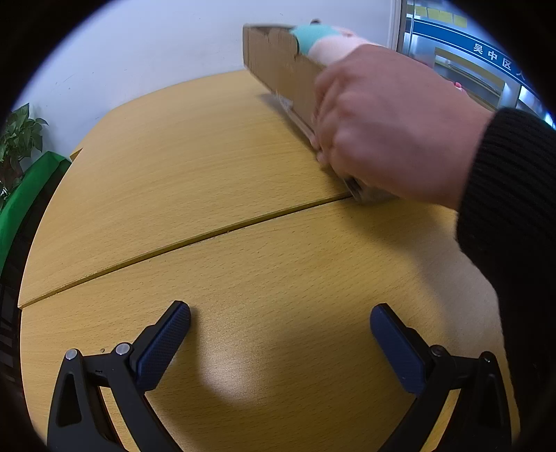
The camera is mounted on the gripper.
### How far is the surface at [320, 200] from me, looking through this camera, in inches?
7.1

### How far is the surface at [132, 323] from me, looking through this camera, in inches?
4.5

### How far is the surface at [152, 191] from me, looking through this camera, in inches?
7.7

